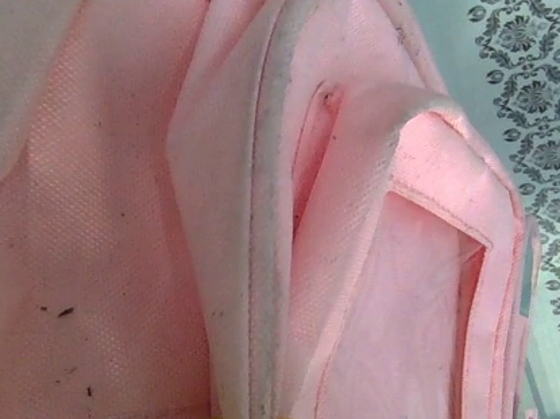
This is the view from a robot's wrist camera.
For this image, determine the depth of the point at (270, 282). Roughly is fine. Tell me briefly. 85 millimeters or so.
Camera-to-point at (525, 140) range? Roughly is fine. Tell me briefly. Estimated at 530 millimeters.
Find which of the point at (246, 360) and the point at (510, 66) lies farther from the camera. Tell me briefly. Probably the point at (510, 66).
